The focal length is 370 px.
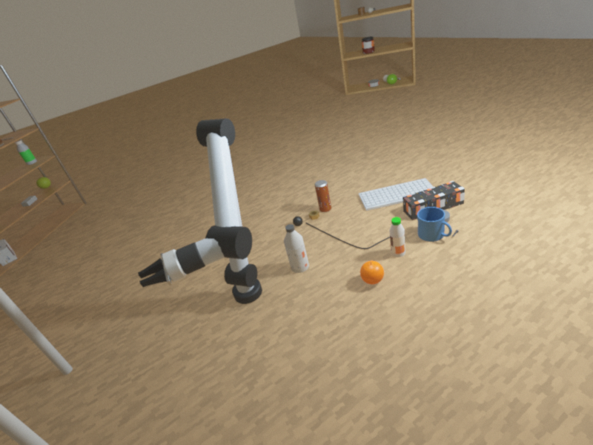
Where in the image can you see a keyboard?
(392, 193)

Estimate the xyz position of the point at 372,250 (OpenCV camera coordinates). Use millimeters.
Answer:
(271, 99, 1323)

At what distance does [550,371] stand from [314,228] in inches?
34.89

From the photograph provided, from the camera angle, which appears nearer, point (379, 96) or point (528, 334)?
point (528, 334)

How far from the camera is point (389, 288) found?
115.8 cm

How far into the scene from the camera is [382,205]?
1.523 meters

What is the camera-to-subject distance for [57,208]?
2192 mm

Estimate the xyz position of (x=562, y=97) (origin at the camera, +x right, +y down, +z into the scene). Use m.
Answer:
(1.465, -0.689, 2.043)

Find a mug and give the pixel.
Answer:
(432, 228)

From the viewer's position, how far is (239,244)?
834 mm

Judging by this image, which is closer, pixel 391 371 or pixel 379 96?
pixel 391 371

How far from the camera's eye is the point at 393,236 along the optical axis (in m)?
1.222

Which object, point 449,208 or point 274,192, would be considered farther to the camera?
point 274,192

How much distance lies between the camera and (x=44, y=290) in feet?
5.020

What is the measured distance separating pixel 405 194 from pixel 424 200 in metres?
0.163

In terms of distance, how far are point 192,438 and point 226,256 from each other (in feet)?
1.489

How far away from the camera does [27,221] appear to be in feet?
6.995

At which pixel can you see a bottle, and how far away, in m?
(396, 238), 1.221 m

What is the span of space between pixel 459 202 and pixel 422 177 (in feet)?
0.880

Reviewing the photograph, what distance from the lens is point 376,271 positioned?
3.763 ft
